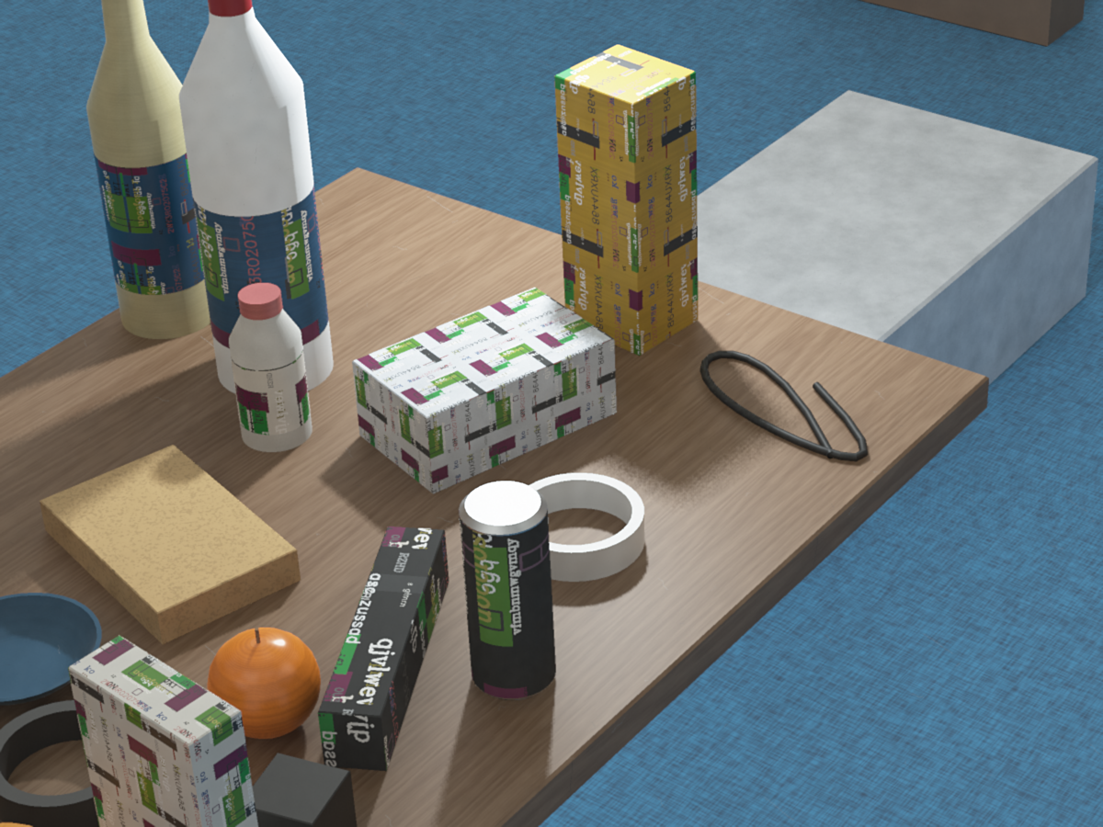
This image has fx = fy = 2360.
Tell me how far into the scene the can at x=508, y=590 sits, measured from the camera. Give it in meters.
Approx. 1.41 m
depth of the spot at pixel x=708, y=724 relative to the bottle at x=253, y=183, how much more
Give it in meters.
Approx. 0.85 m
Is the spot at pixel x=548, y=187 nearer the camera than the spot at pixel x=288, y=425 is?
Nope
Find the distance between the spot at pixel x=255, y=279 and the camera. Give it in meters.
Approx. 1.71 m
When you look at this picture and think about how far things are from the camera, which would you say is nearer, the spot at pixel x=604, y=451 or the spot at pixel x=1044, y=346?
The spot at pixel x=604, y=451
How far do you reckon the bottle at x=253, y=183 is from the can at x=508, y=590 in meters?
Approx. 0.41 m
